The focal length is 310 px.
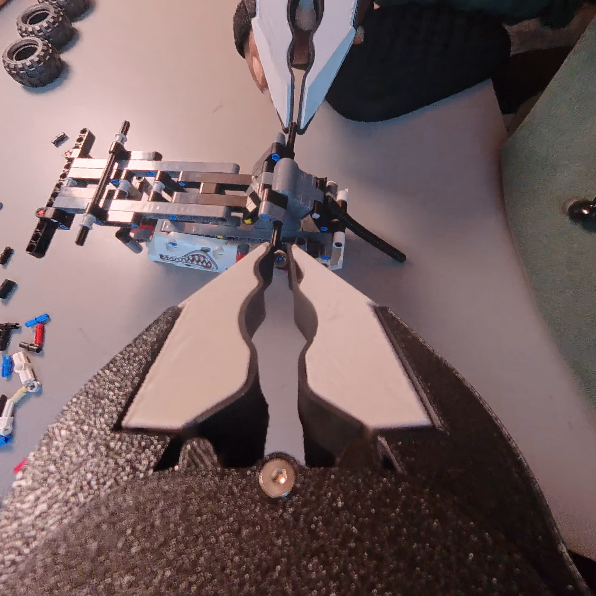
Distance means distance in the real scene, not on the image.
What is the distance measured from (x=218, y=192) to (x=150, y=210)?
0.142 ft

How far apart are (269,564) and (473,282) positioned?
23.9cm

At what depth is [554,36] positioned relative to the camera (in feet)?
1.21

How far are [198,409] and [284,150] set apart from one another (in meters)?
0.15

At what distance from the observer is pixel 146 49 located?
33.4 centimetres

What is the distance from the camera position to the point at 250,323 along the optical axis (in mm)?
96

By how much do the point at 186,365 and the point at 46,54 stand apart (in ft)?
1.43

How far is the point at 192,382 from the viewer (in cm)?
7.3

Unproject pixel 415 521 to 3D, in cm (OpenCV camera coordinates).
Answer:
(1.7, 3.4, 5.0)

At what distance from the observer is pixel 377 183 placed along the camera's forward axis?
267 millimetres

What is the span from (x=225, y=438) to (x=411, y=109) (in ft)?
1.05

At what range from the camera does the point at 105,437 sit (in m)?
0.06

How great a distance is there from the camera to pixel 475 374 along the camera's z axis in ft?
0.71

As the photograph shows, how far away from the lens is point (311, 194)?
175 mm

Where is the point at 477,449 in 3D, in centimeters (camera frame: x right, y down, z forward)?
(3.4, 2.9, 6.3)

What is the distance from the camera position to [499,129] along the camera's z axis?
277mm

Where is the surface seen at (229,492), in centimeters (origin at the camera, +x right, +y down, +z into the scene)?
(-1.1, 3.1, 5.2)
